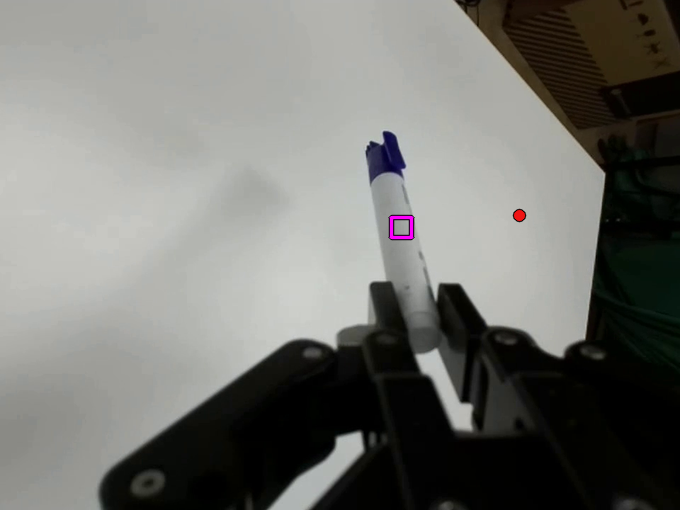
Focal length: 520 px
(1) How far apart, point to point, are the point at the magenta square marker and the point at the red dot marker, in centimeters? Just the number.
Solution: 37
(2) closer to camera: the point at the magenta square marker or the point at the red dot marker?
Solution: point at the magenta square marker
